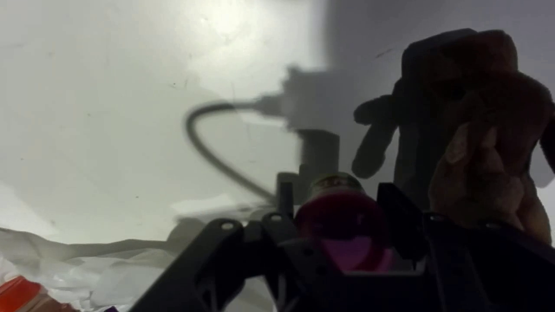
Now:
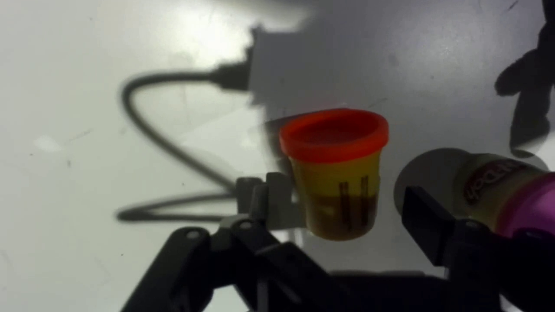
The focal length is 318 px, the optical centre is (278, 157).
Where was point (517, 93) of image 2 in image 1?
[369, 125]
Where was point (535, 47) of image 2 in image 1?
[390, 93]
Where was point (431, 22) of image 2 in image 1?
[314, 46]
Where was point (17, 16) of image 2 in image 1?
out of view
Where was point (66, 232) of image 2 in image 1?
out of view
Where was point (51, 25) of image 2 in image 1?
out of view
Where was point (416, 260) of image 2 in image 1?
hidden
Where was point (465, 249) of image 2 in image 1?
on the gripper
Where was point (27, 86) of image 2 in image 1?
out of view
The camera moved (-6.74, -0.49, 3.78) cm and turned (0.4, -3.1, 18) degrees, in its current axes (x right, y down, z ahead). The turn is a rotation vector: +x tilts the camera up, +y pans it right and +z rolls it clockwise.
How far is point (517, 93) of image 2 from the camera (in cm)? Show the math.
Match in image 1: (369, 125)
Lens distortion: small
With the camera's turn undone = (369, 125) rotated by (-0.4, 3.1, -18) degrees = (373, 97)
Disparity in x = 373 - 517 = -144 px
Pixels from centre = 373 - 278 = 95 px
Depth = (focal length * move right - pixels from centre * move ahead) / disparity = (318 * (-6.74) - 95 * 3.78) / (-144) = (-2143.32 - 359.1) / (-144) = -2502.42 / (-144) = 17.4 cm
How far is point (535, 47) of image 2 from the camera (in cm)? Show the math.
Match in image 1: (390, 93)
Lens distortion: small
With the camera's turn undone = (390, 93) rotated by (-0.4, 3.1, -18) degrees = (384, 59)
Disparity in x = 384 - 535 = -151 px
Pixels from centre = 384 - 278 = 106 px
Depth = (focal length * move right - pixels from centre * move ahead) / disparity = (318 * (-6.74) - 106 * 3.78) / (-151) = (-2143.32 - 400.68) / (-151) = -2544 / (-151) = 16.8 cm
